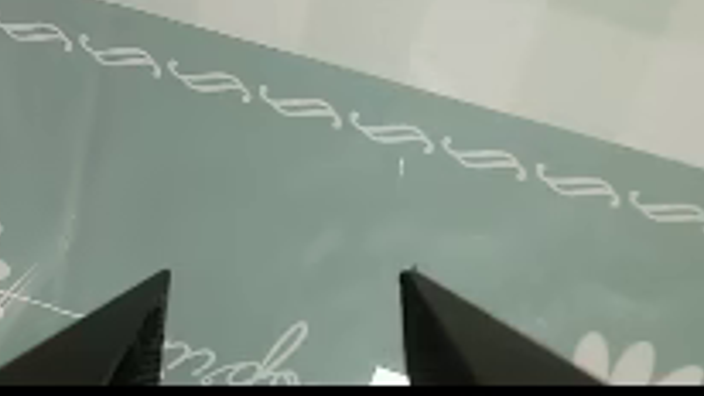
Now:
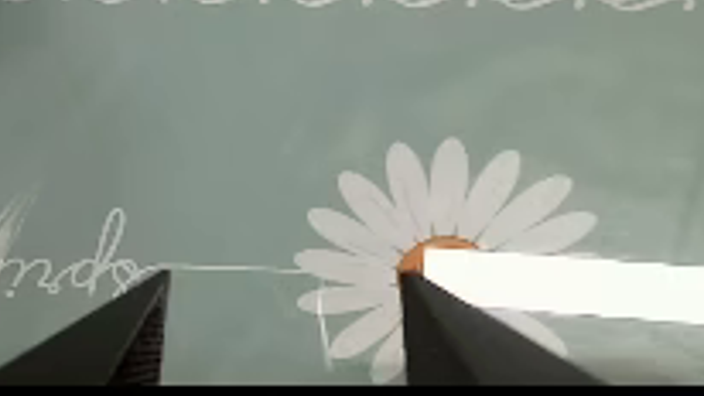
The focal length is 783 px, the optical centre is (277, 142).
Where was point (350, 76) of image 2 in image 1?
[576, 264]
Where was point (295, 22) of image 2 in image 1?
[544, 203]
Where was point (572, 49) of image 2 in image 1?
out of view
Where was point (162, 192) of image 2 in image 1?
[353, 320]
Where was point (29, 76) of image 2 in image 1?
[271, 181]
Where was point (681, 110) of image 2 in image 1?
out of view
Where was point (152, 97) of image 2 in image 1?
[381, 231]
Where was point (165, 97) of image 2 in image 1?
[394, 235]
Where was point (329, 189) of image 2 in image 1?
hidden
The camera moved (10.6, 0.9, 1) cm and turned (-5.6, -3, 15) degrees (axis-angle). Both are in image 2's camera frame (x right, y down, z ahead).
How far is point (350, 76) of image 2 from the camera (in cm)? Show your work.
Same point in image 1: (576, 264)
Lens distortion: small
Without the rotation = (576, 264) rotated by (5.6, 3, -15) degrees = (634, 101)
Disparity in x = 634 - 350 = 284 px
Pixels from centre = 634 - 277 = 357 px
Depth = (focal length * move right - pixels from centre * move ahead) / disparity = (783 * 10.6 - 357 * 1) / 284 = (8299.8 - 357) / 284 = 7942.8 / 284 = 28.0 cm
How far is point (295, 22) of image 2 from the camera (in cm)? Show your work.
Same point in image 1: (544, 203)
Lens distortion: small
Without the rotation = (544, 203) rotated by (5.6, 3, -15) degrees = (587, 50)
Disparity in x = 587 - 295 = 292 px
Pixels from centre = 587 - 277 = 310 px
Depth = (focal length * move right - pixels from centre * move ahead) / disparity = (783 * 10.6 - 310 * 1) / 292 = (8299.8 - 310) / 292 = 7989.8 / 292 = 27.4 cm
